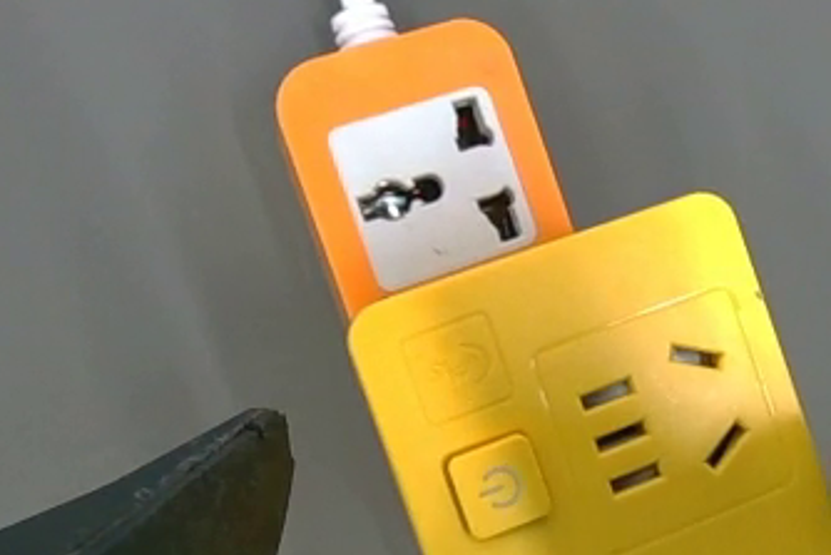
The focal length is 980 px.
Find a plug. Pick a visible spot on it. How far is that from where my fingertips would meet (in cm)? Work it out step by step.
Where the fingertips would meet: at (566, 433), depth ≈ 14.9 cm
Plug: at (583, 399), depth ≈ 13.6 cm
Forward = object depth - fingertip depth = 13.6 - 14.9 = -1.3 cm
Right of the fingertips ≈ 0.2 cm
Down from the fingertips ≈ -0.6 cm
Total distance = sqrt(forward^2 + right^2 + down^2) = sqrt((-1.3)^2 + 0.2^2 + (-0.6)^2) = 1.4 cm
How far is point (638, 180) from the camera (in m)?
0.23
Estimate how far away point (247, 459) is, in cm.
13.1
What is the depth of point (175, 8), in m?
0.21
